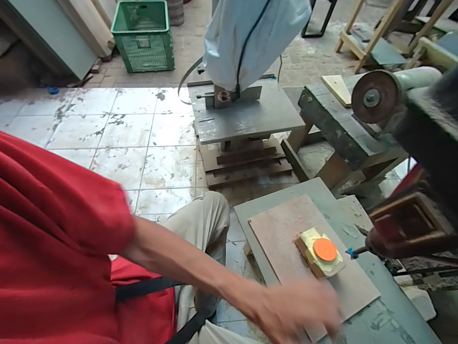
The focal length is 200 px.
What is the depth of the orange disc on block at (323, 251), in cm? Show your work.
Endpoints: (313, 249), (336, 249)
Real span ≈ 4.3 cm
Span in the image = 336 − 313 = 23 px
Distance = focal length × real span ÷ span in the image = 200 × 4.3 ÷ 23 = 37.4 cm
